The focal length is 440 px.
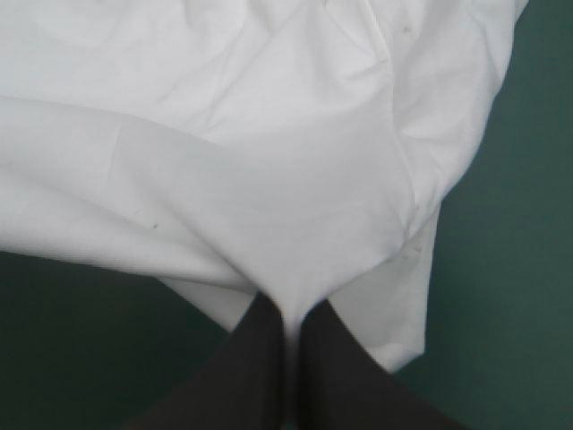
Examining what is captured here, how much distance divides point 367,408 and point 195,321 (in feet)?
0.680

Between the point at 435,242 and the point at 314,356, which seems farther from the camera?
the point at 435,242

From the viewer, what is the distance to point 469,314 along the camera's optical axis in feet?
0.769

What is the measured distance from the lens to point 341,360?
80 mm

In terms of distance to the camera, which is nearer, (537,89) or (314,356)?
(314,356)

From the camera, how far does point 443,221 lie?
24.4cm

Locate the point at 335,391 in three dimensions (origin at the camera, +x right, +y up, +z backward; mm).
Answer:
(8, -31, -70)

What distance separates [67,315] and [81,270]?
0.094 ft

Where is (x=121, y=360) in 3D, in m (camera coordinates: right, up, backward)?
(-0.099, -0.100, -0.269)

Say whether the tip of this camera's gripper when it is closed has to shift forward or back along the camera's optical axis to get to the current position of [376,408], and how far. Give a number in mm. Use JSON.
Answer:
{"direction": "back", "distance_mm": 58}

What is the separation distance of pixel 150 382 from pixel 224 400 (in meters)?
0.226

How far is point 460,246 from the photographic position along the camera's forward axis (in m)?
0.240

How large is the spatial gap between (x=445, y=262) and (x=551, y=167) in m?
0.074

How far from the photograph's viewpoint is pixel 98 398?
0.881ft

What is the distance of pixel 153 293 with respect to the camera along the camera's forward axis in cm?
26.7

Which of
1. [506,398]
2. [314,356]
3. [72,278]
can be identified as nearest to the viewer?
[314,356]

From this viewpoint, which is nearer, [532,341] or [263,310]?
[263,310]

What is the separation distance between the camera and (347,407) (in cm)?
6.4

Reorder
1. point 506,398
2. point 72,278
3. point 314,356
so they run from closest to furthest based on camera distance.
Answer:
point 314,356, point 506,398, point 72,278

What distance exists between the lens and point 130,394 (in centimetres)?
26.6

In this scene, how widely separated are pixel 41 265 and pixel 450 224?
0.831ft

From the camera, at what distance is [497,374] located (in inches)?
8.95

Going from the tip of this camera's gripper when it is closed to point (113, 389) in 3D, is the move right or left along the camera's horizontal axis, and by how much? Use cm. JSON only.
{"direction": "left", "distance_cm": 10.5}

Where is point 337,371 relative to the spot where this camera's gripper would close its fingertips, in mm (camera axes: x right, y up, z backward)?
(8, 2, 46)

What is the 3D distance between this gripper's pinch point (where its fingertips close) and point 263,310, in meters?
0.026

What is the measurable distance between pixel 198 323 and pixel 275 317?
0.573ft

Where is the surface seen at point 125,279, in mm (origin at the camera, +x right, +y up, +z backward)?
(-98, -52, -273)
